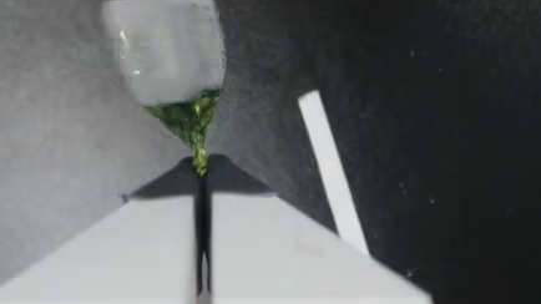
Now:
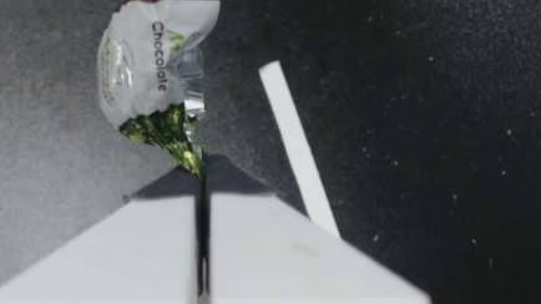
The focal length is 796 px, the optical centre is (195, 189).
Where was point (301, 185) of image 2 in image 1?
[336, 219]
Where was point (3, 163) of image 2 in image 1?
[38, 178]
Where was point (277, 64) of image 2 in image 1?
[316, 94]
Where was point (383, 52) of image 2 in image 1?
[423, 89]
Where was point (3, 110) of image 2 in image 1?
[38, 124]
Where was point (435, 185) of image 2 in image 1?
[470, 225]
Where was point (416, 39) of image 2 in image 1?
[458, 77]
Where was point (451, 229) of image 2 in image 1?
[484, 270]
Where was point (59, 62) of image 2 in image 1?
[95, 79]
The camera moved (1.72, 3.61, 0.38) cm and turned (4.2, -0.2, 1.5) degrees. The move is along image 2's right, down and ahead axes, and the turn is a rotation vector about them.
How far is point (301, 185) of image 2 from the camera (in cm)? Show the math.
In image 1: (336, 219)
Lens distortion: small
With the camera's turn undone = (336, 219) rotated by (-4.2, 0.2, -1.5) degrees = (341, 274)
Parallax in y = 274 − 185 = 89 px
Pixels from centre = 274 − 189 = 85 px
Depth = (focal length × move down − pixels from centre × move ahead) / parallax = (796 × 3.61 − 85 × 0.38) / 89 = (2873.56 − 32.3) / 89 = 2841.26 / 89 = 31.9 cm
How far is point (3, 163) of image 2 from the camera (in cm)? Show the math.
In image 1: (38, 178)
Lens distortion: small
With the camera's turn undone = (38, 178) rotated by (-4.2, 0.2, -1.5) degrees = (41, 240)
Parallax in y = 240 − 163 = 77 px
Pixels from centre = 240 − 189 = 51 px
Depth = (focal length × move down − pixels from centre × move ahead) / parallax = (796 × 3.61 − 51 × 0.38) / 77 = (2873.56 − 19.38) / 77 = 2854.18 / 77 = 37.1 cm
